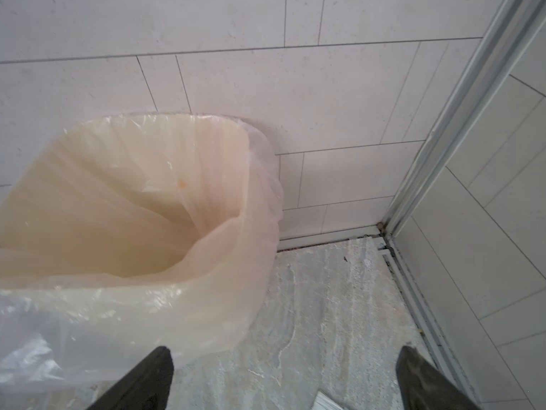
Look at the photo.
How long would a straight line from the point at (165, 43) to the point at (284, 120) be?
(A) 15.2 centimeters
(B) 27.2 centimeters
A
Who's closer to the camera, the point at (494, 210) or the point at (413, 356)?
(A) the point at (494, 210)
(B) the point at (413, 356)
B
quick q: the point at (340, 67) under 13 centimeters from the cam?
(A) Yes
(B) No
B
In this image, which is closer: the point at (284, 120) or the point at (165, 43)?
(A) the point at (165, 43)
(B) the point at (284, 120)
A
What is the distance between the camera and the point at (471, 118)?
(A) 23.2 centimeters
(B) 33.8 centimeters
B
